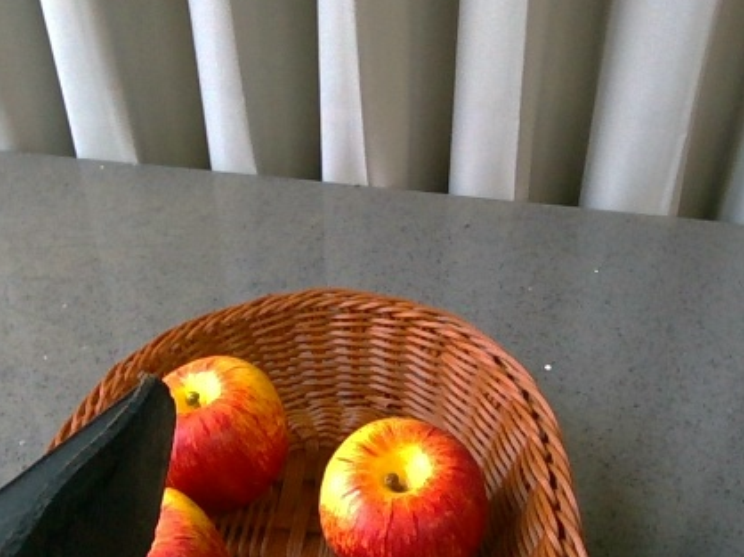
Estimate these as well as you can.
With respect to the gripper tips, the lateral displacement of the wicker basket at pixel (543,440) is 6.1 cm to the right.
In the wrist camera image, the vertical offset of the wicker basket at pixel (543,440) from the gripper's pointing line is 16.6 cm down.
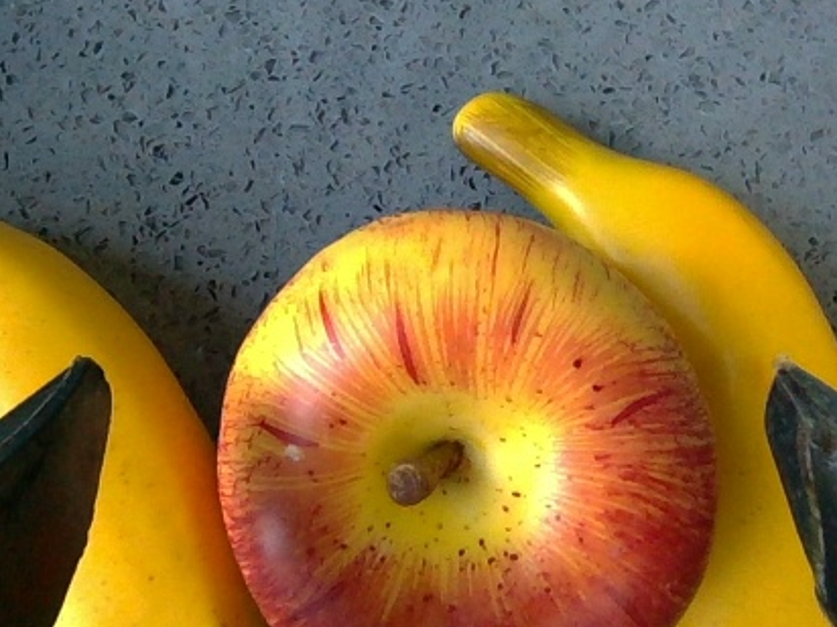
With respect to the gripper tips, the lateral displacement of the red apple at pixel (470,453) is 0.7 cm to the right.
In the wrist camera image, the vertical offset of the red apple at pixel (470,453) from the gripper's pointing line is 1.3 cm down.
